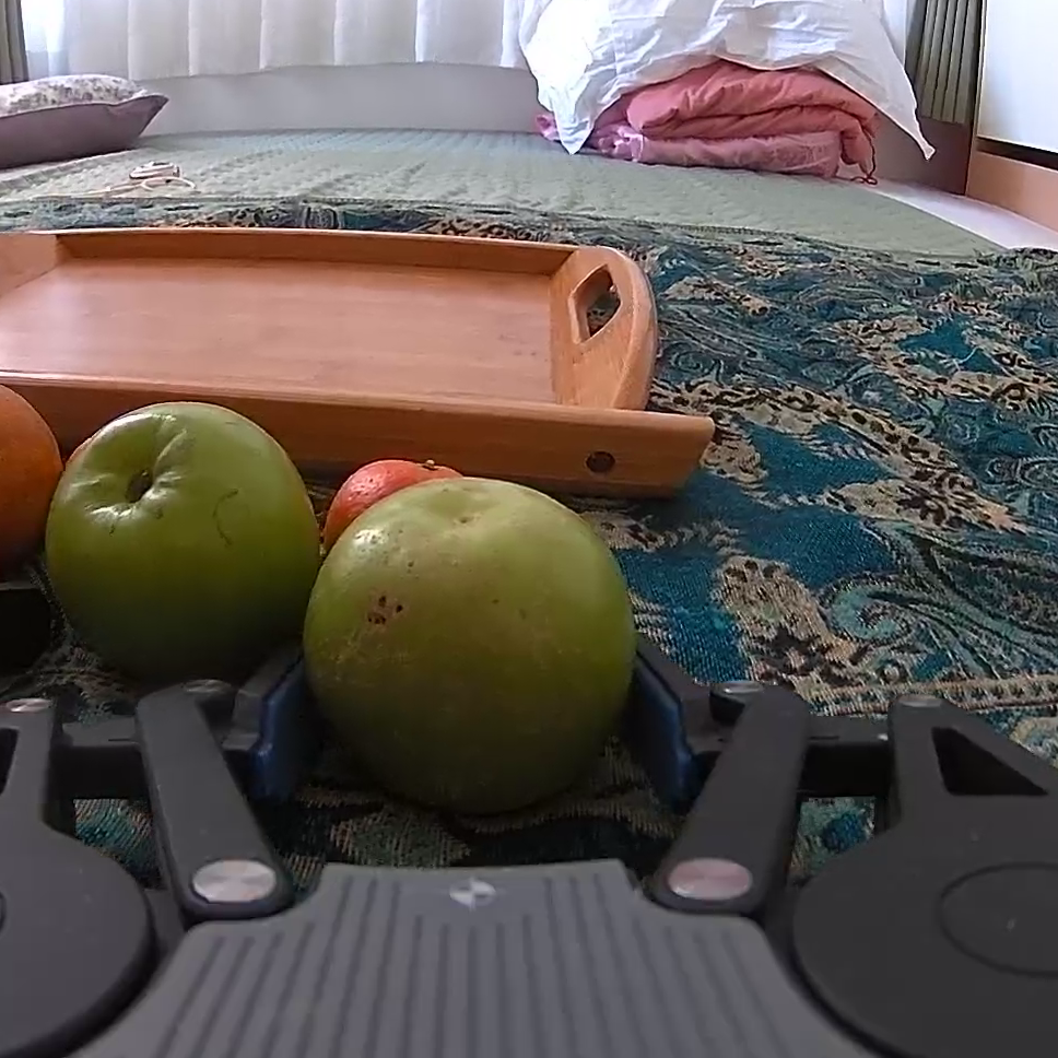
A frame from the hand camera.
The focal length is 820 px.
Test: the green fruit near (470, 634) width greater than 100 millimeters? No
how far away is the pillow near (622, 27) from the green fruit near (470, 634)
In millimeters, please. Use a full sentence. From the green fruit near (470, 634) to the pillow near (622, 27) it is 1424 millimeters.
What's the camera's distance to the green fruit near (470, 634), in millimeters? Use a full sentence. Seen from the camera, the green fruit near (470, 634) lies at a depth of 114 millimeters.
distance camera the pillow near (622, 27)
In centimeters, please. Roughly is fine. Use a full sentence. Looking through the camera, the pillow near (622, 27) is about 128 centimeters away.
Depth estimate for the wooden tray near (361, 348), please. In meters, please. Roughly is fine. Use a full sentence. From where the picture was taken, the wooden tray near (361, 348) is about 0.32 meters away.
